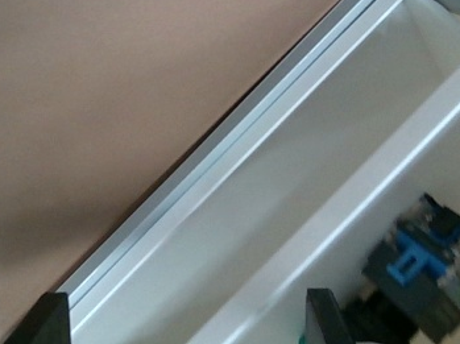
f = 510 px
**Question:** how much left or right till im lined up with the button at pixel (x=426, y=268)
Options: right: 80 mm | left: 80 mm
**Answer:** right: 80 mm

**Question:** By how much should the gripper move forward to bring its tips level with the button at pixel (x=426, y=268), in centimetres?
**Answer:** 1.0 cm

